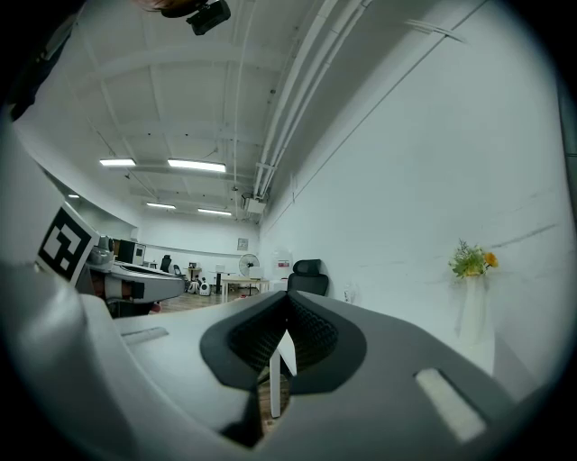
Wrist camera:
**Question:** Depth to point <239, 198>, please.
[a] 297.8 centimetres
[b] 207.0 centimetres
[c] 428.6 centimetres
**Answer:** [c] 428.6 centimetres

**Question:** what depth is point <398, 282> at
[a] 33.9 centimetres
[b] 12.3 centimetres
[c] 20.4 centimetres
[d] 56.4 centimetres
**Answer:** [d] 56.4 centimetres

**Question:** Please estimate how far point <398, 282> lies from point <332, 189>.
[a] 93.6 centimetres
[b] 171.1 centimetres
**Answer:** [a] 93.6 centimetres

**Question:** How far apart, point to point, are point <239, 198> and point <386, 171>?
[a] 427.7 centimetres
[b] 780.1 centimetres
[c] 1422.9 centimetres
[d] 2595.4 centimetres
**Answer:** [a] 427.7 centimetres

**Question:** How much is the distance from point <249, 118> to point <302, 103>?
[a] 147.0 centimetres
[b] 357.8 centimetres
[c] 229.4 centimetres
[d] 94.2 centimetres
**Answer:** [a] 147.0 centimetres

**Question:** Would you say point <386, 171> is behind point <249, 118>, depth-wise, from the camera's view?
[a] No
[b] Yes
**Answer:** [a] No

